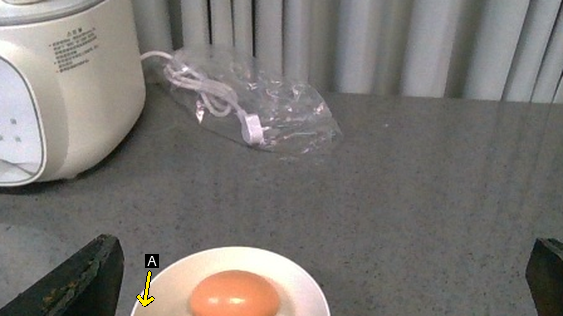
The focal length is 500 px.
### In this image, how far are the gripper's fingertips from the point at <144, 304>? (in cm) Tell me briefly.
The Euclidean distance from the gripper fingertips to the point at <144, 304> is 23.5cm.

